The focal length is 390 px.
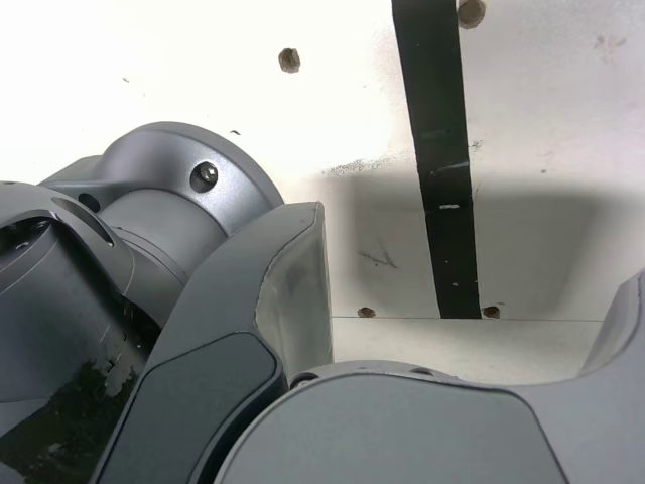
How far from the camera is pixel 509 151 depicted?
147mm

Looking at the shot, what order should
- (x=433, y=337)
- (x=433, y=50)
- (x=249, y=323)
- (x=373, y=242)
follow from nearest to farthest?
(x=249, y=323) → (x=433, y=50) → (x=373, y=242) → (x=433, y=337)

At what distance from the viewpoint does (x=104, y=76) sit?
173mm

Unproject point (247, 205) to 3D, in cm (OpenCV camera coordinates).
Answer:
(-3.3, -1.7, 17.8)

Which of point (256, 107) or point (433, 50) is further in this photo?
point (256, 107)

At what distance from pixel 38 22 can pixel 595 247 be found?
25.2 cm

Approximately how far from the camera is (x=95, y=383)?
0.395 feet

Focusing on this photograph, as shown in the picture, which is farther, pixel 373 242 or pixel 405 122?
pixel 373 242

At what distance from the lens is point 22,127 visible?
0.204 metres

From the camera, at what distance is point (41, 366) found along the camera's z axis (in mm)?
107

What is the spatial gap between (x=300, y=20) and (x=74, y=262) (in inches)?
4.31

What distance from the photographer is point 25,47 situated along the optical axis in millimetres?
175

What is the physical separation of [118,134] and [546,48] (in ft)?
0.602

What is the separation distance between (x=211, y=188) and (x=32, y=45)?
0.102 meters

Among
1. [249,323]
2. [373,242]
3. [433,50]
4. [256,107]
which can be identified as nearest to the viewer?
[249,323]

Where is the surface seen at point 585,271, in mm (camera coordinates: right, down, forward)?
(115, 13, 169)

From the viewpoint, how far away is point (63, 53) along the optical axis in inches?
6.77

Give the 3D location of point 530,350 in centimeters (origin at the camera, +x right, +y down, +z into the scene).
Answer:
(11.1, 5.6, 20.4)

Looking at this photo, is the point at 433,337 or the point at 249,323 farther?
the point at 433,337

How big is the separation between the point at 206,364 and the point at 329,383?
0.024 meters

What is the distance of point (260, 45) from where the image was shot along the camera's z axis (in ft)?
0.485

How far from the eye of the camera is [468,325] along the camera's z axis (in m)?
0.205
